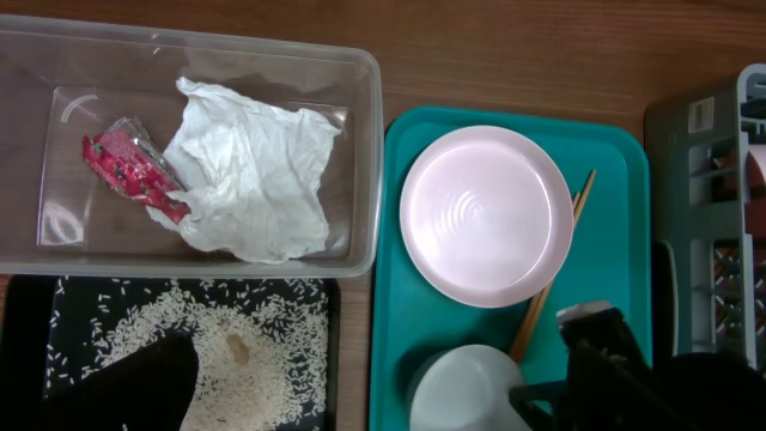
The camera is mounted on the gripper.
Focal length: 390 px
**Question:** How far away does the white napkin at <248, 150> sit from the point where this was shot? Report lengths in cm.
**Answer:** Roughly 37.4 centimetres from the viewpoint.

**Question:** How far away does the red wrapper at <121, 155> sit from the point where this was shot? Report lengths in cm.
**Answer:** Roughly 34.3 centimetres from the viewpoint.

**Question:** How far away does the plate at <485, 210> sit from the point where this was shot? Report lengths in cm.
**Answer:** Roughly 41.8 centimetres from the viewpoint.

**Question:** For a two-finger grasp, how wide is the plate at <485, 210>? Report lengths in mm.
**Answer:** About 186 millimetres, judging by the image.

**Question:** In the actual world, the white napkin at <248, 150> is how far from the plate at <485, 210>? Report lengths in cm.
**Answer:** I'd say 25.0 centimetres.

